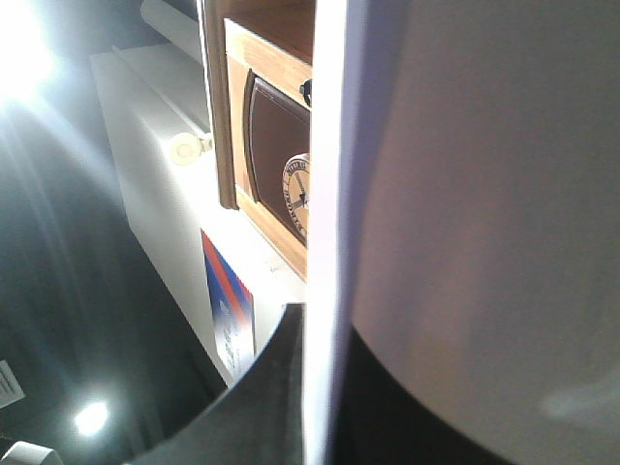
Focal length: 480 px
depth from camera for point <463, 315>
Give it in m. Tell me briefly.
Depth: 0.195 m.
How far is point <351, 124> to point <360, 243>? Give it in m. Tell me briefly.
approx 0.148 m
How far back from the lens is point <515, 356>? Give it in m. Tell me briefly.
Estimated at 0.272 m.
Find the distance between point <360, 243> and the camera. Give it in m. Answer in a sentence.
Point <360, 243> sits about 0.259 m away.
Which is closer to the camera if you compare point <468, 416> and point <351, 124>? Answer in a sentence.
I'd say point <351, 124>.
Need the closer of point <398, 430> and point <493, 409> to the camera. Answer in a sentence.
Point <398, 430> sits closer.
